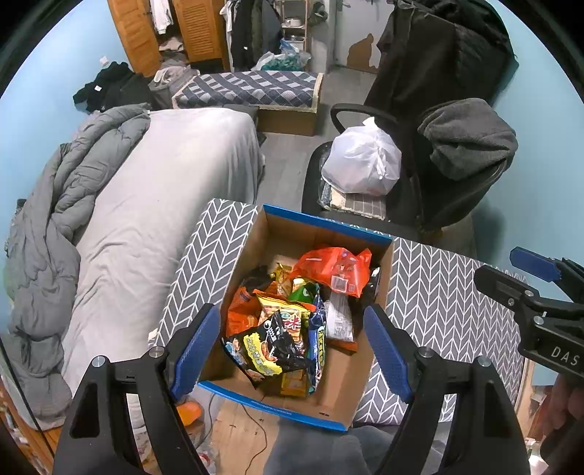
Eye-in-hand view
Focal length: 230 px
depth at pixel (233, 71) = 150.0 cm
camera depth of the grey chevron-patterned table seen at (441, 292) = 38.5 cm
range to the black office chair seen at (430, 175) = 60.4 cm
viewer distance to the orange-red bag seen at (334, 268) = 32.4 cm
distance camera to the white plastic bag seen at (361, 161) = 59.7 cm
